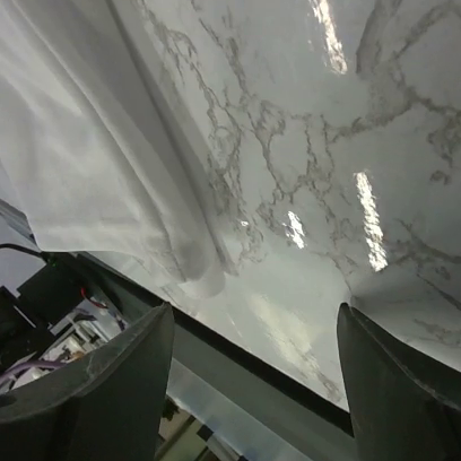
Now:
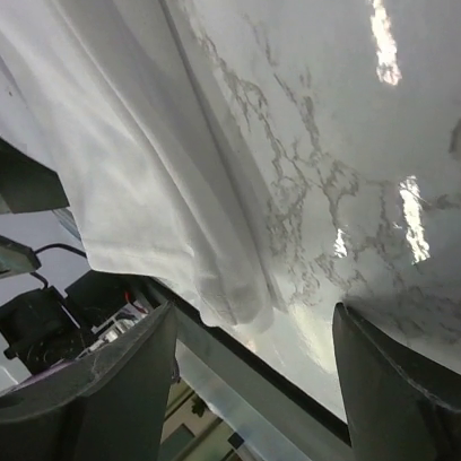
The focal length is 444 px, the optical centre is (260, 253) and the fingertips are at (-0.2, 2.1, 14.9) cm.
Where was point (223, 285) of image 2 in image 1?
[170, 243]
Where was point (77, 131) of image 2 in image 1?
[15, 106]
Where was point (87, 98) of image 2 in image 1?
[22, 68]
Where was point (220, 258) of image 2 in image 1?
[166, 215]
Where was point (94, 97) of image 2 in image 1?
[29, 65]
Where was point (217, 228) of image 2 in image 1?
[160, 186]
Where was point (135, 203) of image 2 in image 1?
[79, 177]
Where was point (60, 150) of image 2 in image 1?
out of view
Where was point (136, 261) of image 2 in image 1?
[85, 237]
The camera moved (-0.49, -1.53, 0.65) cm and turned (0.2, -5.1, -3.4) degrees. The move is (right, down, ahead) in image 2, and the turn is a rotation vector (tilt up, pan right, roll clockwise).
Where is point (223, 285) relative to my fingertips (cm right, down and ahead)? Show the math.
Same point in image 1: (170, 243)
Lens distortion: small
Without the rotation = (170, 243) rotated by (-0.2, 5.1, 3.4) degrees = (211, 241)
Shift in y = 241 - 285 = -44 px
Pixels from centre = 241 - 253 = -12 px
Depth = (focal length · move down - pixels from centre · move ahead) / shift = (444 · (-1.53) - (-12) · 0.65) / (-44) = (-679.32 - (-7.8)) / (-44) = -671.52 / (-44) = 15.3 cm
Right of the camera = (x - centre x) · depth / focal length = (223 - 260) · 15.3 / 444 = -1.3 cm
Down from the camera = (y - centre y) · depth / focal length = (285 - 253) · 15.3 / 444 = 1.1 cm
From the fingertips = (right, down, depth) - fingertips = (-1.3, 1.1, 15.3) - (-0.2, 2.1, 14.9) = (-1.1, -1.0, 0.4) cm
Between the fingers? maybe
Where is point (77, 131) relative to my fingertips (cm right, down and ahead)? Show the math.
Same point in image 1: (15, 106)
Lens distortion: small
Without the rotation = (15, 106) rotated by (-0.2, 5.1, 3.4) degrees = (73, 101)
Shift in y = 101 - 131 = -30 px
Pixels from centre = 101 - 253 = -152 px
Depth = (focal length · move down - pixels from centre · move ahead) / shift = (444 · (-1.53) - (-152) · 0.65) / (-30) = (-679.32 - (-98.8)) / (-30) = -580.52 / (-30) = 19.4 cm
Right of the camera = (x - centre x) · depth / focal length = (77 - 260) · 19.4 / 444 = -8.0 cm
Down from the camera = (y - centre y) · depth / focal length = (131 - 253) · 19.4 / 444 = -5.3 cm
From the fingertips = (right, down, depth) - fingertips = (-8.0, -5.3, 19.4) - (-0.2, 2.1, 14.9) = (-7.8, -7.4, 4.5) cm
Between the fingers? no
